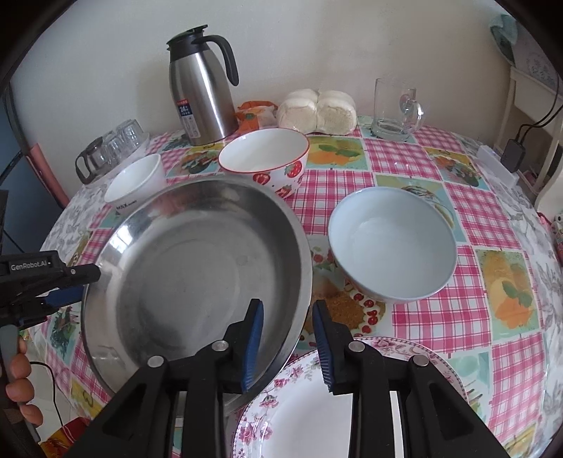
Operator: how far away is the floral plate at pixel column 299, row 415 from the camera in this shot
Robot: 12.7 centimeters
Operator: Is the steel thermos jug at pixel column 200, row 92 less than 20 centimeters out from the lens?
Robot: No
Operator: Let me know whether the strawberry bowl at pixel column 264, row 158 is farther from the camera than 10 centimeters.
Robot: Yes
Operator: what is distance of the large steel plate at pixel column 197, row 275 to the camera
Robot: 18.8 centimeters
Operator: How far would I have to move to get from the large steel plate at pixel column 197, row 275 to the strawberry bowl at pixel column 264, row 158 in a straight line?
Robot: 19.6 centimeters
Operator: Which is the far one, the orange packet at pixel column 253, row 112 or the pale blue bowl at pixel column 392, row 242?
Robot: The orange packet
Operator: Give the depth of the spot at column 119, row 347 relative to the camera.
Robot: 14.5 centimeters
